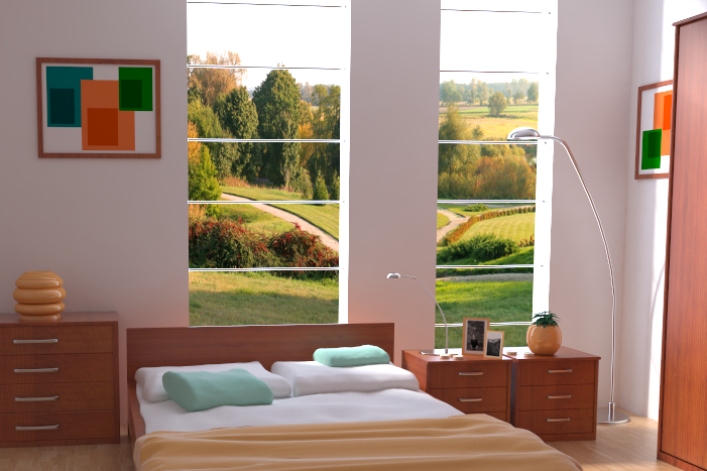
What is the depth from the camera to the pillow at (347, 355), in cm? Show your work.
Edges: (313, 359), (388, 353)
Actual size across the line of sight ≈ 37.9 cm
Size in the image = √((388 − 313)² + (359 − 353)²) = 75 px
Focal length ≈ 890 px
Distance = focal length × actual size ÷ size in the image = 890 × 37.9 ÷ 75 = 449.7 cm
